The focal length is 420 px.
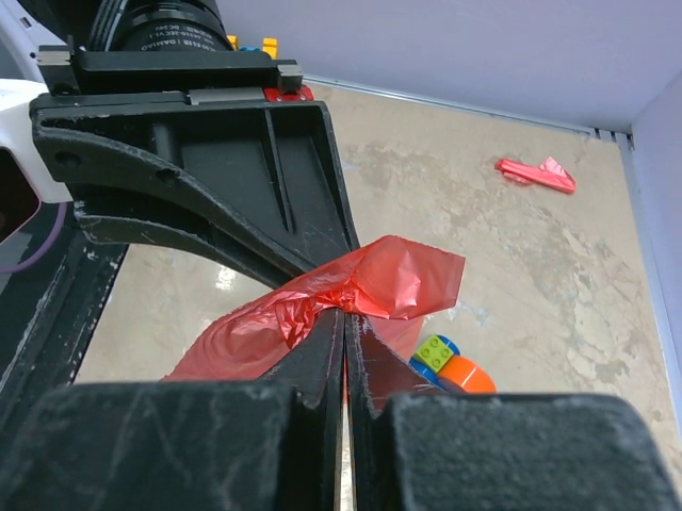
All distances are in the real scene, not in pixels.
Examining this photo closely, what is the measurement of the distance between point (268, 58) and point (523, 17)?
1.950ft

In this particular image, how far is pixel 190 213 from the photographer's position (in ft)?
0.56

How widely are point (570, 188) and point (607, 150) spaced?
0.14 m

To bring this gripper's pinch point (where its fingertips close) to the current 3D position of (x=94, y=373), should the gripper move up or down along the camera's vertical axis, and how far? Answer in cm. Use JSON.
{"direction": "down", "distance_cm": 10.4}

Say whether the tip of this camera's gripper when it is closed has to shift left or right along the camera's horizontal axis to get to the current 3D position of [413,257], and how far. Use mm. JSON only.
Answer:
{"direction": "right", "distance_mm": 21}

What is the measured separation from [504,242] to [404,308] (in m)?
0.51

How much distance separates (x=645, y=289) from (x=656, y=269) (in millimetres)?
45

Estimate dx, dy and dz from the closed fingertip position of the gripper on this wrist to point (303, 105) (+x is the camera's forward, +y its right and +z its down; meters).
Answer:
(0.014, -0.017, -0.079)

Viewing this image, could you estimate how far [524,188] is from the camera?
0.64 m

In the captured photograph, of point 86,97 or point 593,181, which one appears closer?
point 86,97

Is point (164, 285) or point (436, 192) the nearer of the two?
point (164, 285)

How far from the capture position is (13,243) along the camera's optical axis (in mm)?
501

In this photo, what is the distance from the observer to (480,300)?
1.798 ft

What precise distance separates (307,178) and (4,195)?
0.403ft

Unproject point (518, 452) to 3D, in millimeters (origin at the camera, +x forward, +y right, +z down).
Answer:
(30, 12, 14)

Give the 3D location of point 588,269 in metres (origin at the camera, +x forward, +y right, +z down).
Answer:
(0.589, 0.339, 0.011)

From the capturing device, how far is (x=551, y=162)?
650mm

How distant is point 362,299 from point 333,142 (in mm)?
69

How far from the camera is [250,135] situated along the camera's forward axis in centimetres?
16.5

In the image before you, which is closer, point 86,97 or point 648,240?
point 86,97

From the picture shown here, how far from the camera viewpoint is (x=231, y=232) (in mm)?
154

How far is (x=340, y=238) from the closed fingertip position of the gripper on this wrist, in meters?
0.03

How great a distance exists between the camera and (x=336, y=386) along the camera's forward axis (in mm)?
80

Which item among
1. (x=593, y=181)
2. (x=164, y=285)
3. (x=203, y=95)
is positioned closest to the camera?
(x=203, y=95)

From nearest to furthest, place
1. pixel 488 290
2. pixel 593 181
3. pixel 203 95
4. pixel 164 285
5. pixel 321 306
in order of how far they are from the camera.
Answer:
pixel 321 306, pixel 203 95, pixel 164 285, pixel 488 290, pixel 593 181

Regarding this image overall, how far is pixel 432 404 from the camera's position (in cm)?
3.3

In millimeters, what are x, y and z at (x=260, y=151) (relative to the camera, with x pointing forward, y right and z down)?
(166, -35, -44)
